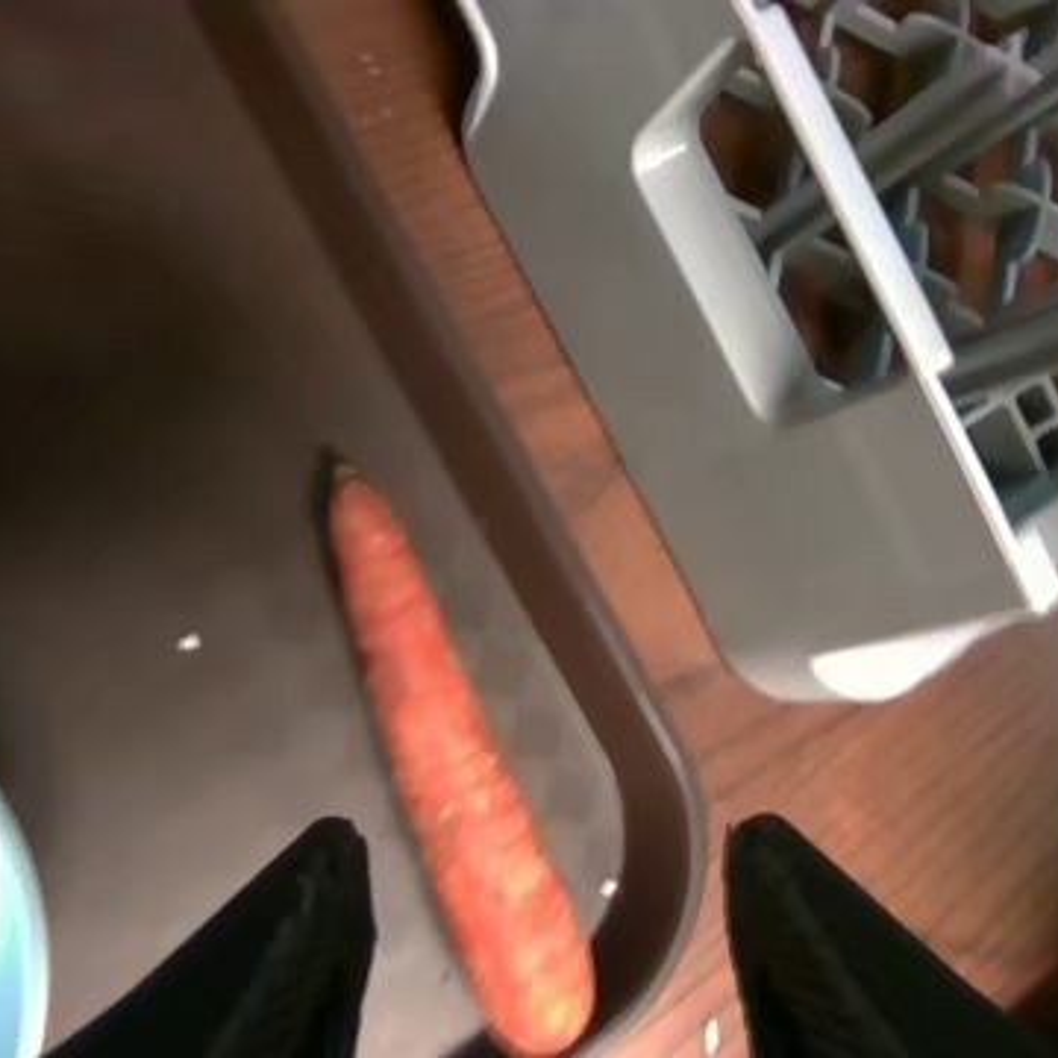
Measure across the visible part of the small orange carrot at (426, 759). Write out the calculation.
Real span ≈ 2.3 cm
Opposite edges: (391, 774), (491, 732)
Span in pixels = sqrt((491 - 391)^2 + (774 - 732)^2) = 108 px
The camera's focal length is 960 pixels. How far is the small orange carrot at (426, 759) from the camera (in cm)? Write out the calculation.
Depth = focal length * real span / span in pixels = 960 * 2.3 / 108 = 20.4 cm
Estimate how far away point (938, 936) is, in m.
0.263
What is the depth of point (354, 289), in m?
0.223
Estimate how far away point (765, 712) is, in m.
0.251
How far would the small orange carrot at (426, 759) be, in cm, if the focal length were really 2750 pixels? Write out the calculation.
Depth = focal length * real span / span in pixels = 2750 * 2.3 / 108 = 58.6 cm
